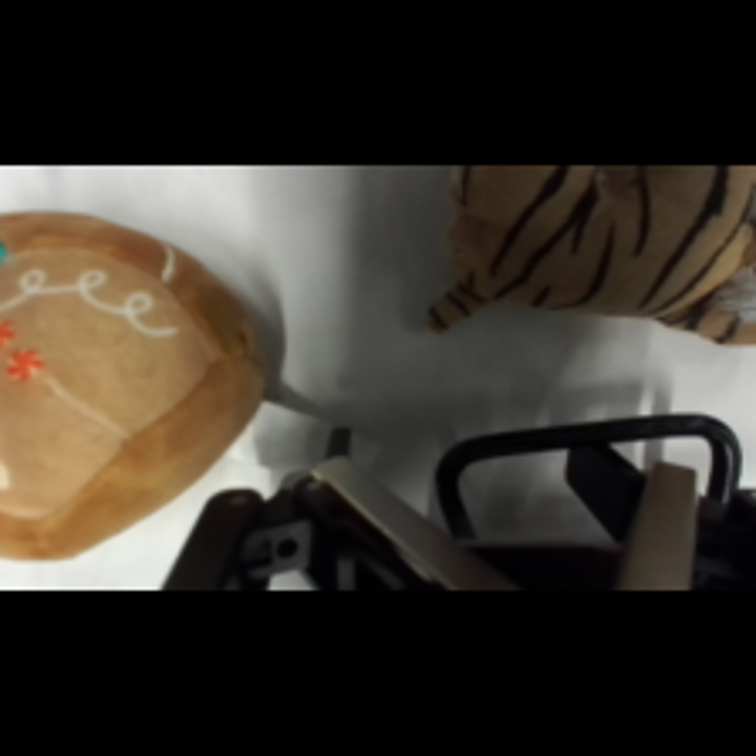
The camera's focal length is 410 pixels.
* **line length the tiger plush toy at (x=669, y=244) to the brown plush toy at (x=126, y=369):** 14 cm
